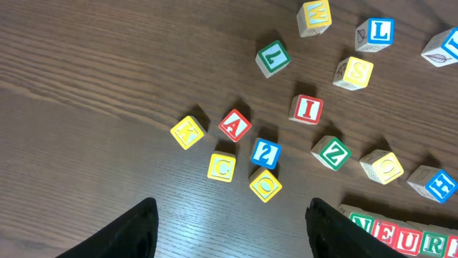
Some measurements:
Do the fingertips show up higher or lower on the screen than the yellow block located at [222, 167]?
The fingertips are lower in the picture.
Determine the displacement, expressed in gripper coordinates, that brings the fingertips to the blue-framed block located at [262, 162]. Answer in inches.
It's 1.5 in to the right, 3.3 in down and 6.3 in forward in the gripper's frame.
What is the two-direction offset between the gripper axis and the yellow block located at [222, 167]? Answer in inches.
The alignment correction needed for the yellow block located at [222, 167] in the gripper's own frame is 0.4 in to the left and 3.6 in down.
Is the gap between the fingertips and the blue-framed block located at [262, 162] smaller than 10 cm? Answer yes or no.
No
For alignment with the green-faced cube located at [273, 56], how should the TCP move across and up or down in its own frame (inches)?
In the end effector's frame, pointing the fingers straight at the green-faced cube located at [273, 56] calls for a shift of 2.0 in to the right and 1.1 in up.
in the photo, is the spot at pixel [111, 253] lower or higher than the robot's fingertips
The spot at pixel [111, 253] is lower in the photo.
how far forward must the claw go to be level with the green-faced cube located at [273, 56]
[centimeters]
21.2 cm.
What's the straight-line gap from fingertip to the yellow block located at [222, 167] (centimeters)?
About 18.2 cm.
